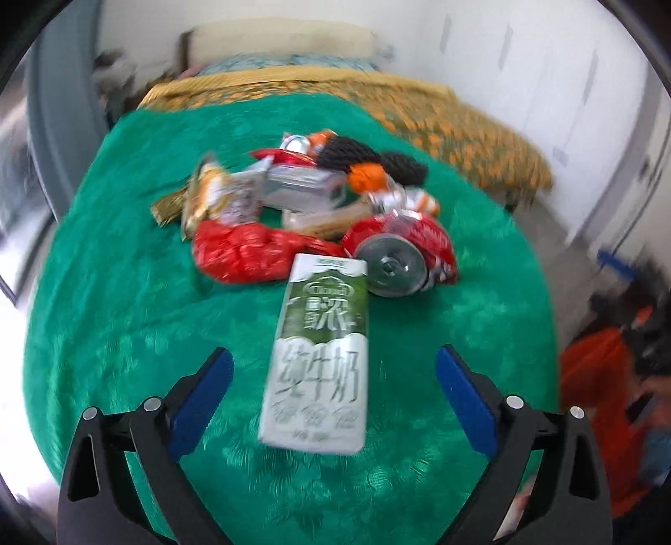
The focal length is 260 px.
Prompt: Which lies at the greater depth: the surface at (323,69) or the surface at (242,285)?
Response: surface at (323,69)

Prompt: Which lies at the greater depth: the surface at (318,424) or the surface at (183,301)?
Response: surface at (183,301)

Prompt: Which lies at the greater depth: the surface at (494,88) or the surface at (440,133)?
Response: surface at (494,88)

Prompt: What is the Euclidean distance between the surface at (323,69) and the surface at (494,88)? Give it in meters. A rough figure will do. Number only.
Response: 1.58

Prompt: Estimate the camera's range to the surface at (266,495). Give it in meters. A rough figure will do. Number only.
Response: 0.11

